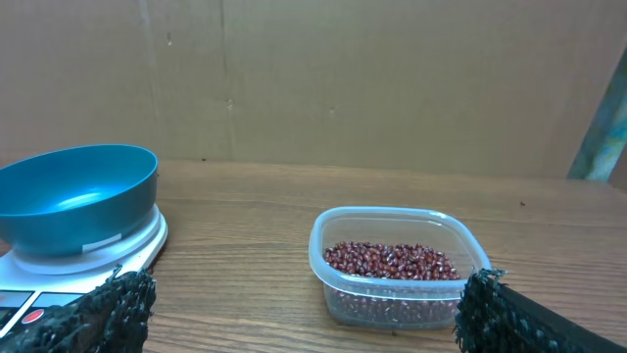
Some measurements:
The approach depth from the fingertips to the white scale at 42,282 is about 16.1 centimeters.
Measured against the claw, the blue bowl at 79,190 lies left.
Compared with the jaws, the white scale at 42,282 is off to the left.
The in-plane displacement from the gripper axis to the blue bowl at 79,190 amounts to 29.7 centimeters to the left and 11.4 centimeters down.
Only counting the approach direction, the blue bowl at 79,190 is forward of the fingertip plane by 28.4 centimeters.
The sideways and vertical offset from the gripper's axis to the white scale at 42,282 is 26.1 centimeters to the left and 15.1 centimeters down.
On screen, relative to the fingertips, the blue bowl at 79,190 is higher.
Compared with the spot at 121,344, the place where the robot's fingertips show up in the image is higher.
